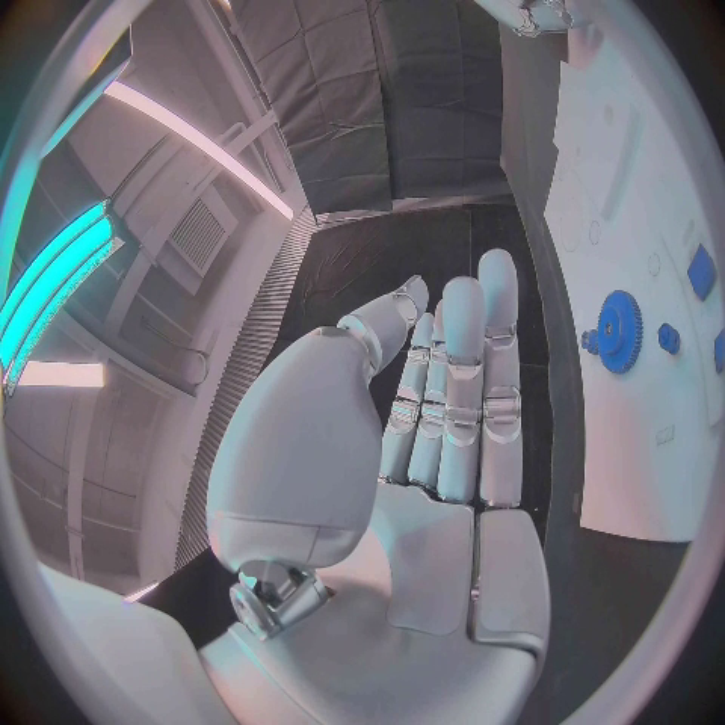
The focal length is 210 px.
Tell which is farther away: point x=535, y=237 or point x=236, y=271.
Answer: Point x=236, y=271, it's more distant.
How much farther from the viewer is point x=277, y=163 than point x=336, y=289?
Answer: 38.1 in farther.
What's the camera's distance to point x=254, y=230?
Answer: It's roughly 73.5 in from the lens.
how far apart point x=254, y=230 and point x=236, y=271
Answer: I get 20.0 in.
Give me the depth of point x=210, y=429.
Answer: Roughly 43.1 in from the viewpoint.
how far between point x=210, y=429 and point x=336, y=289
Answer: About 43.2 in apart.
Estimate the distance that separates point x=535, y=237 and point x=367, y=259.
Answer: Around 34.9 in, point to point.
